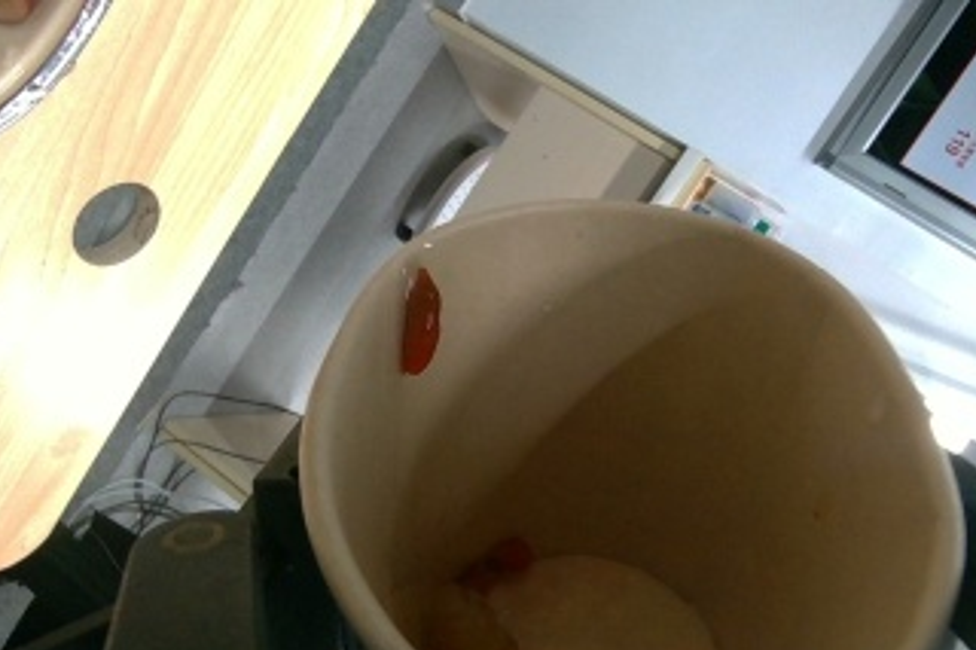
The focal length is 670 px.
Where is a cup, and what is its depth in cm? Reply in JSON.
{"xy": [654, 416], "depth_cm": 13.7}
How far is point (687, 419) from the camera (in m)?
0.132
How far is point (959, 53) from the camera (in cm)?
128.0
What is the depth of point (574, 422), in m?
0.144
